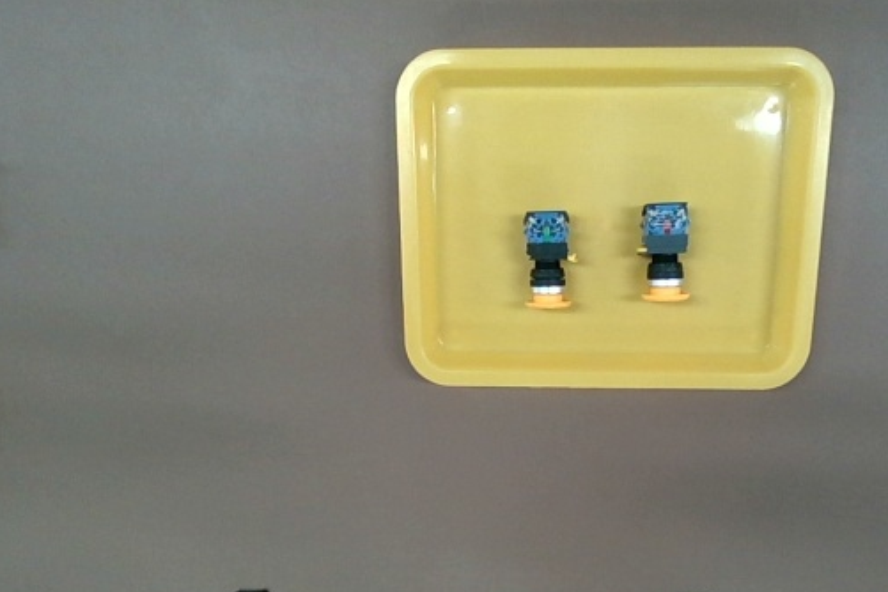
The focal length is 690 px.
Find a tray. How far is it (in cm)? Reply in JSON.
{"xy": [594, 135], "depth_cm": 55.4}
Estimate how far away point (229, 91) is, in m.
0.56
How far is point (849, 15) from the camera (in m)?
0.52
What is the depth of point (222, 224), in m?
0.58
